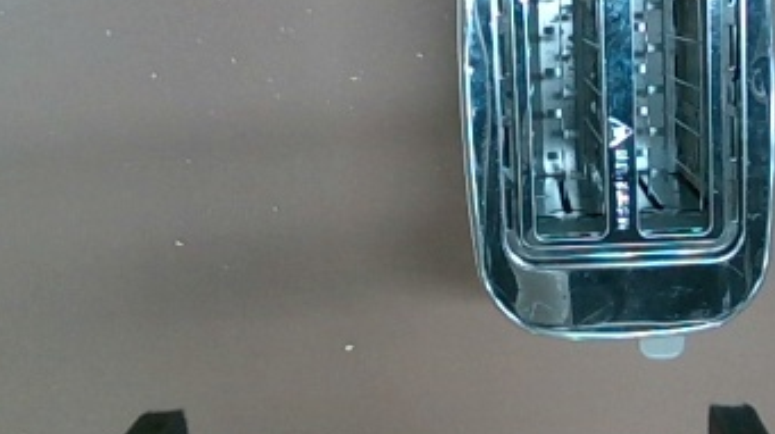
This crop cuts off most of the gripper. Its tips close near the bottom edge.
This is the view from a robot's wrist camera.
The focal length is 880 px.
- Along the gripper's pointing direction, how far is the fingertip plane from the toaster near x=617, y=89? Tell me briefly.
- About 27.4 cm, forward only.
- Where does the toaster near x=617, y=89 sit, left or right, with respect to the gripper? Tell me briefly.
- Right.
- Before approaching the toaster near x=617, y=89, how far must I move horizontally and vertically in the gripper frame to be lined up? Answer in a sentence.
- You'd move 6.7 cm right and 3.5 cm up.
